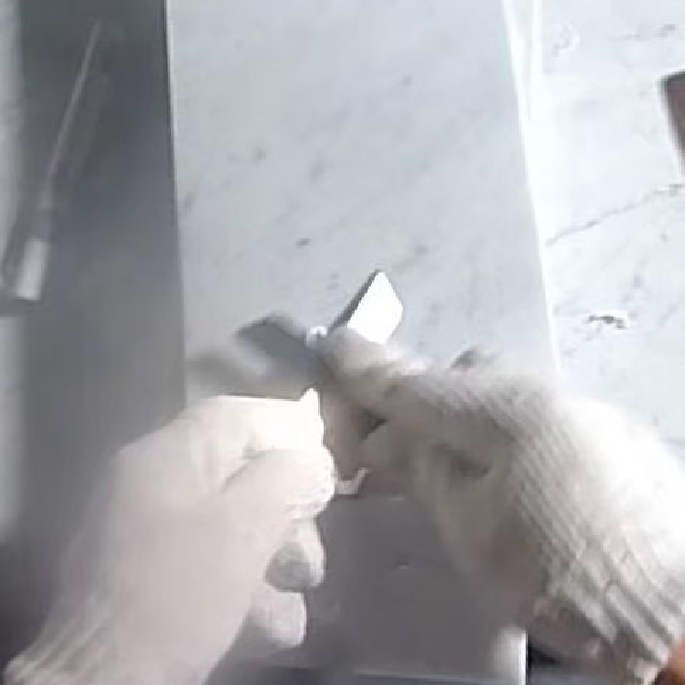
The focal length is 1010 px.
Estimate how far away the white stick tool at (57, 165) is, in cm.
49.2
